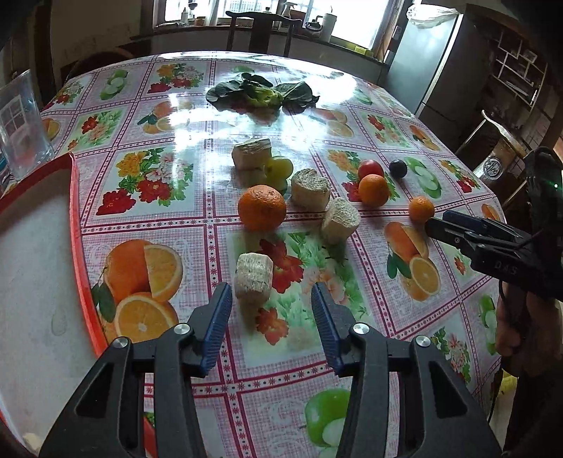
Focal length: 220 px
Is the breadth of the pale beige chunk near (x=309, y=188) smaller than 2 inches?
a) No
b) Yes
b
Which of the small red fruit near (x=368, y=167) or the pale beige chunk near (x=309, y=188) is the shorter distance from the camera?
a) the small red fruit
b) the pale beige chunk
b
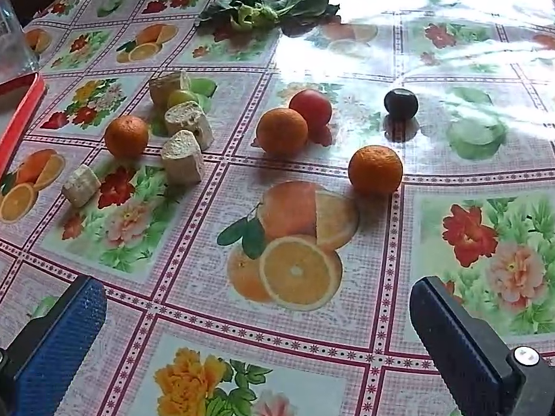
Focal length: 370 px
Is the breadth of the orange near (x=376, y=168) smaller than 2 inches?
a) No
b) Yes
b
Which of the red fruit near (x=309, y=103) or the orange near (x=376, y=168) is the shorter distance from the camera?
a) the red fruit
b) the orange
b
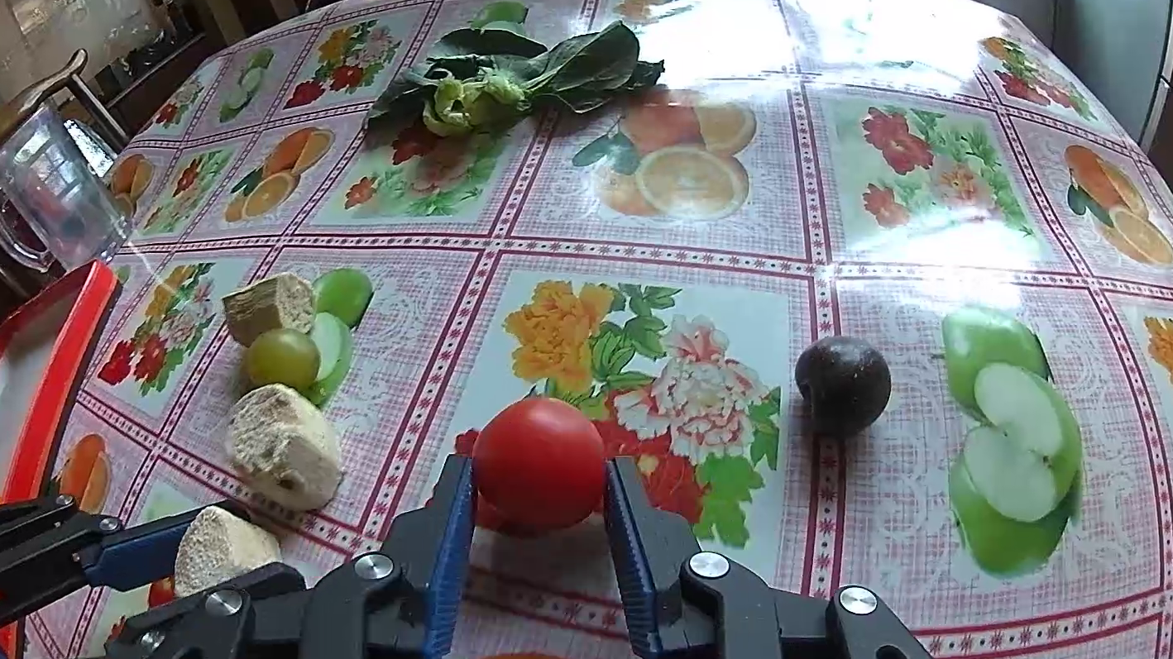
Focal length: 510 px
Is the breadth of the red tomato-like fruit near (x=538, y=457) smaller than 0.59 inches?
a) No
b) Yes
a
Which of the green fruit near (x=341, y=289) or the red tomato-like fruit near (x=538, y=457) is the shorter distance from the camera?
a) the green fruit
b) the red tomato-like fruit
b
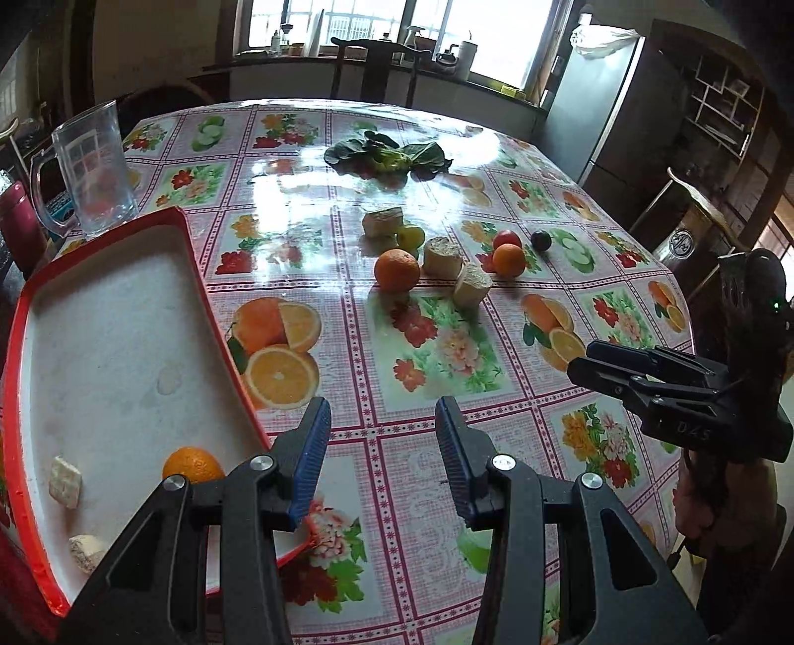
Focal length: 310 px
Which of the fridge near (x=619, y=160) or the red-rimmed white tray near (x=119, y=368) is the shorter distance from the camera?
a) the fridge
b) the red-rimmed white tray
b
